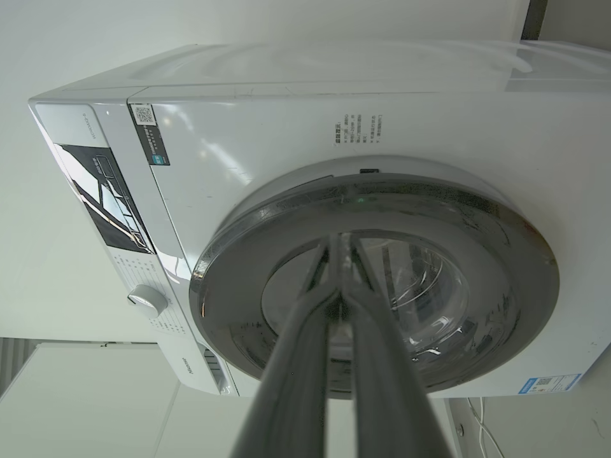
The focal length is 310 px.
Based on this photo, what's the distance between the surface at (265, 329) and the surface at (51, 275)?
Options: 84 cm | 224 cm | 137 cm | 51 cm
Answer: 137 cm
What's the depth of the surface at (359, 163) in this frame?
Options: 139 cm | 32 cm | 290 cm | 66 cm
Answer: 32 cm
Does the camera see the surface at (404, 16) at a greater distance than the surface at (125, 240)?
Options: No | Yes
Answer: Yes
